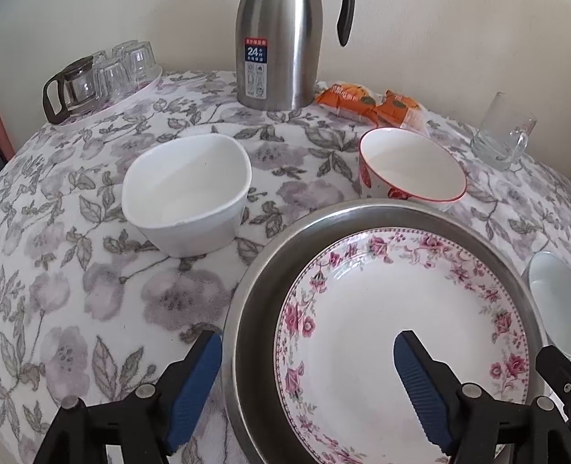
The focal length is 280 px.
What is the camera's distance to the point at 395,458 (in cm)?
11.6

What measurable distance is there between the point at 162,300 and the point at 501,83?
0.662 metres

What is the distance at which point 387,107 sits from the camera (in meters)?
0.366

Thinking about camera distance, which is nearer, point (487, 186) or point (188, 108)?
point (487, 186)

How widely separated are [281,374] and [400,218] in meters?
0.145

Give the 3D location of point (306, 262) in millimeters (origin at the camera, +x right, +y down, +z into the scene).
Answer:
(13, 19, 178)

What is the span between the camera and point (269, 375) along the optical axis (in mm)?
134

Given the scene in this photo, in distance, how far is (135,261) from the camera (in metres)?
0.237

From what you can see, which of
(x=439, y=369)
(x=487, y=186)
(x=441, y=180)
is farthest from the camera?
(x=487, y=186)

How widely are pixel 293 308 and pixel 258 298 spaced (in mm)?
21

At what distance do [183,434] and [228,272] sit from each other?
0.177 metres

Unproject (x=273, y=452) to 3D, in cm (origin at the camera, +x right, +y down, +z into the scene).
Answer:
(-0.8, 10.6, 10.6)

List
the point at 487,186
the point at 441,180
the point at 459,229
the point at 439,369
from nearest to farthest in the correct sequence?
the point at 439,369 → the point at 459,229 → the point at 441,180 → the point at 487,186

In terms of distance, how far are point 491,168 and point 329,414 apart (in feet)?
1.436

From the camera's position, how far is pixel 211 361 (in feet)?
0.310

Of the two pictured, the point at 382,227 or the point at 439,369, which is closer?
the point at 439,369

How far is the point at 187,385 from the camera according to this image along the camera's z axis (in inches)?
2.85

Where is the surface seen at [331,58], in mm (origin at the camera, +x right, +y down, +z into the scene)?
(83, -344, 472)

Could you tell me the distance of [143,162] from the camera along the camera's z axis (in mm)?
236

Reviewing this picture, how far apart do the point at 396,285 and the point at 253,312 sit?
0.360ft

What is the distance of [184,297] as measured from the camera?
21.9cm

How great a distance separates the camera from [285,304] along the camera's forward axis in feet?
0.511

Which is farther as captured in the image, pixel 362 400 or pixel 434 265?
pixel 434 265
